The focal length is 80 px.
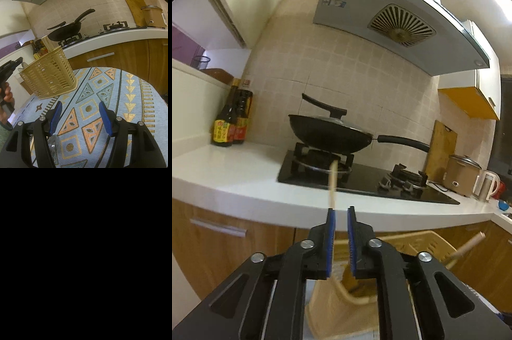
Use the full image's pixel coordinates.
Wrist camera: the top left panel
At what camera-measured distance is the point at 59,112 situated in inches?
4.02

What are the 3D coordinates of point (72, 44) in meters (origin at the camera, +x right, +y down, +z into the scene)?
(-0.076, -0.267, 0.483)

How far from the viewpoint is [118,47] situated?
0.34 meters

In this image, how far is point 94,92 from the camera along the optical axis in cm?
22.4

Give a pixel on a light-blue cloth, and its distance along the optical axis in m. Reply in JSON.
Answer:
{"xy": [130, 90], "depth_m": 0.178}

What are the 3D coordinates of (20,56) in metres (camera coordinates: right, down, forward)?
(-0.652, -0.283, 0.583)

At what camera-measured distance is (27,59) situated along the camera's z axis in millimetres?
680

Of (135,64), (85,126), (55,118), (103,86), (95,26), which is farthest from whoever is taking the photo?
(95,26)

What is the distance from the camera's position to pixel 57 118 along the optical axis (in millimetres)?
89

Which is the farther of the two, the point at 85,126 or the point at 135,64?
the point at 135,64

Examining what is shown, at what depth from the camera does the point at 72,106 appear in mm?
214

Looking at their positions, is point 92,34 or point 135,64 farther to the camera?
point 92,34

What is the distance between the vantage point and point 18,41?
2.698 feet

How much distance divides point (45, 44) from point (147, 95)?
0.921ft

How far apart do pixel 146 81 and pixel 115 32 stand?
392mm

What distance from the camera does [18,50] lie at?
55.5cm

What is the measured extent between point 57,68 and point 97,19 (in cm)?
85.7

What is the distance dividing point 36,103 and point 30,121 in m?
0.10
